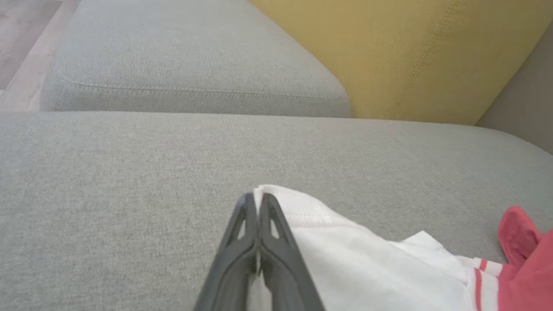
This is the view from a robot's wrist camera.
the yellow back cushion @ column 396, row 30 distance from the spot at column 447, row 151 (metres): 0.30
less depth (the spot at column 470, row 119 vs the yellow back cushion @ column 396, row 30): yellow back cushion @ column 396, row 30
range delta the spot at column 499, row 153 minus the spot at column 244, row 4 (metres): -0.51
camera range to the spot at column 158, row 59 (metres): 0.46
